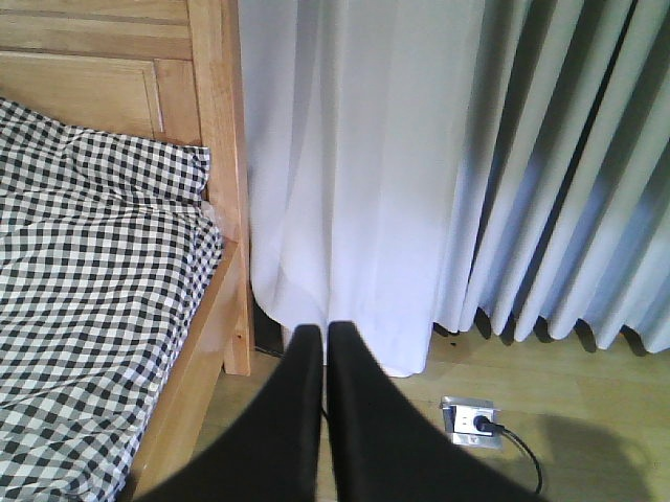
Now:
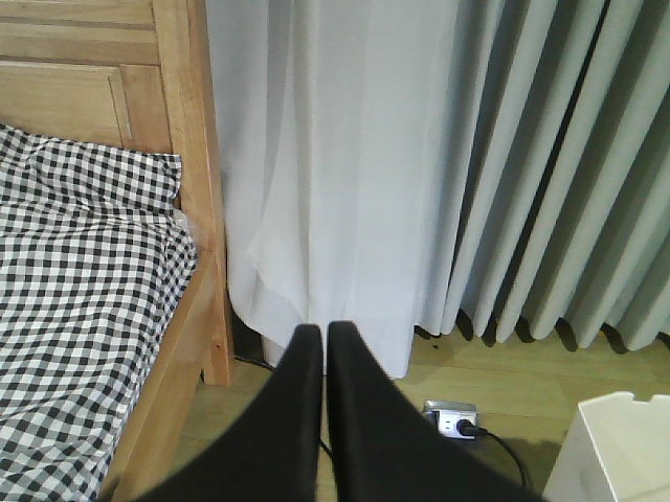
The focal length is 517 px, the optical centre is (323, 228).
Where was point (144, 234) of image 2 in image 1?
[175, 223]
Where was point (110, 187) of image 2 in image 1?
[142, 178]
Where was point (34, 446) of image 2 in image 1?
[72, 418]
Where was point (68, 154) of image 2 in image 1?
[102, 144]
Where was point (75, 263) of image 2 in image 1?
[110, 248]
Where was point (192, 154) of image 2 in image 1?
[220, 147]
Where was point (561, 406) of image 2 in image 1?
[579, 405]
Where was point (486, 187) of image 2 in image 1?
[508, 186]
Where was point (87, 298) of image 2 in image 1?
[121, 282]
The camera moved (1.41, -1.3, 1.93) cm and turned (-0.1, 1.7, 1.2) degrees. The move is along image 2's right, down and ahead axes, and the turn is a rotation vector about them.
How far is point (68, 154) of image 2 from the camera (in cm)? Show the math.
In image 1: (102, 144)
Lens distortion: small
With the camera's turn undone = (102, 144) rotated by (0.1, -1.7, -1.2) degrees = (82, 147)
Disparity in x = 82 - 68 = 14 px
Pixels from centre = 82 - 323 = -241 px
Depth = (focal length · move right - pixels from centre · move ahead) / disparity = (517 · 1.41 - (-241) · 1.93) / 14 = (728.97 - (-465.13)) / 14 = 1194.1 / 14 = 85.3 cm
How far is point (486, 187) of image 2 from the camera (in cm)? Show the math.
In image 1: (508, 186)
Lens distortion: small
With the camera's turn undone = (508, 186) rotated by (0.1, -1.7, -1.2) degrees = (490, 182)
Disparity in y = 182 - 187 = -5 px, too small to triangulate
Depth ≈ 109.6 cm
